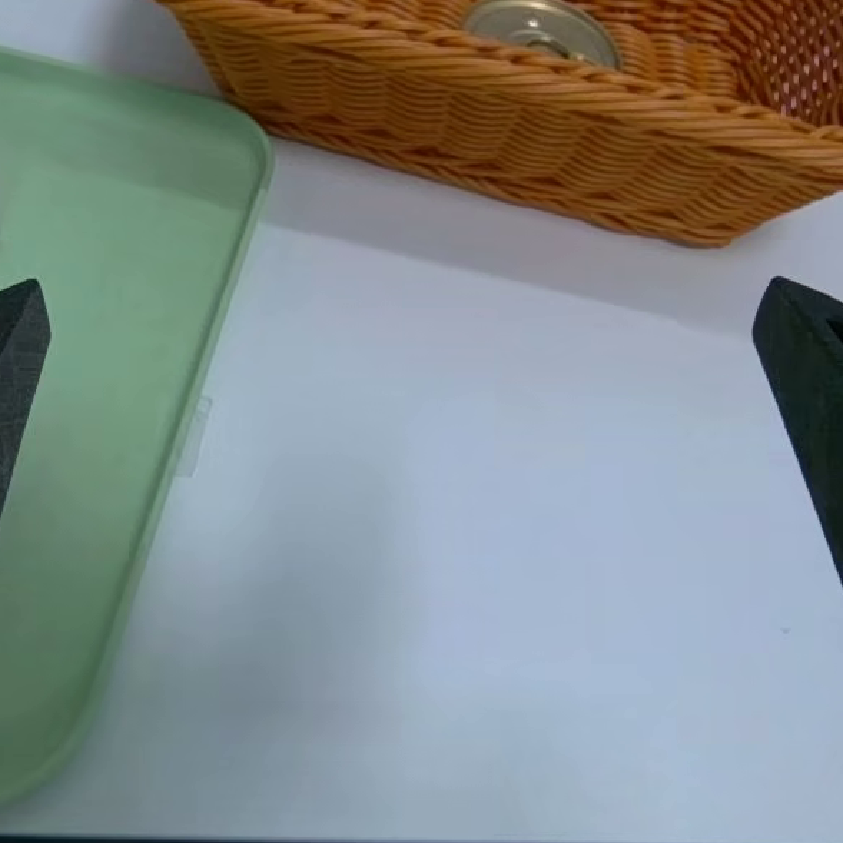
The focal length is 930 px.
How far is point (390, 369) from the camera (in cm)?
33.1
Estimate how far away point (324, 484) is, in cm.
30.2
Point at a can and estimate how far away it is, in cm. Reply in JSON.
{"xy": [530, 19], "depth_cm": 37.9}
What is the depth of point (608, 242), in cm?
37.9
